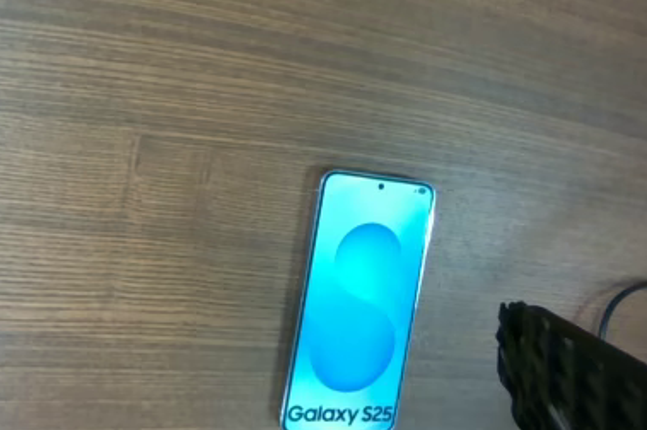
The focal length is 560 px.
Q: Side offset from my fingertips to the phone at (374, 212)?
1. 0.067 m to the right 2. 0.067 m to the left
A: 1.
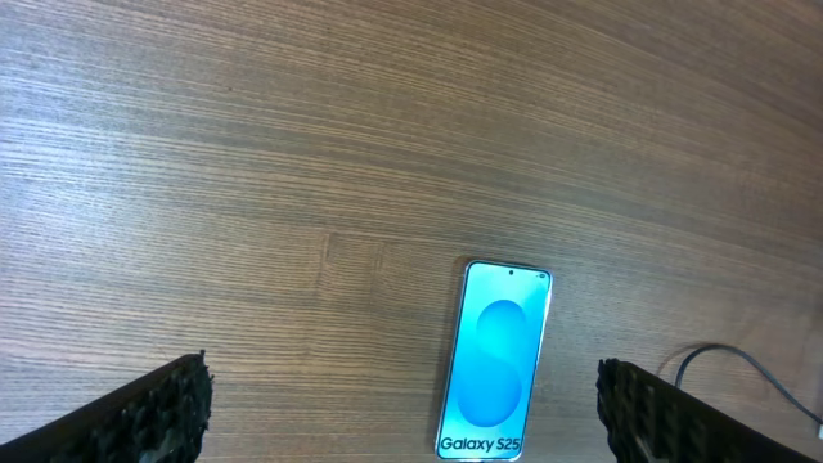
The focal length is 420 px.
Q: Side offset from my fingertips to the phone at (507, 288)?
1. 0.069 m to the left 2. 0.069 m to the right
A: 2.
